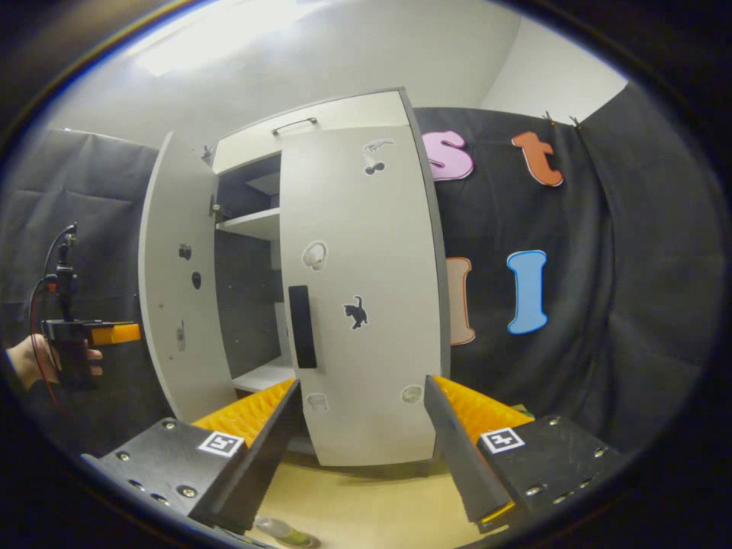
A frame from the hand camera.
Q1. Is the point at <549, 286> more in the foreground than the point at <329, 107>?
A1. no

Q2. Check: the point at <389, 114> nearer than 19 cm to camera?
A2. no

Q3. Find out if the point at <481, 415> is farther than 4 cm from the camera
A3. yes

Q4. If I'm looking through this camera, how far away is the point at <203, 120>? Answer in cm. A rough figure will do. Number only.
A4. 109

Q5. Estimate the true distance between the point at <329, 107> and the point at <549, 286>. Answer in cm. A rough figure will do. Number only.
A5. 87

Q6. how far away is the point at <378, 247> from the camera in this shot
Answer in cm. A rough figure will do. Number only.
A6. 38

Q7. distance from camera to the point at <312, 244>? Answer in cm. A rough figure will do. Number only.
A7. 41

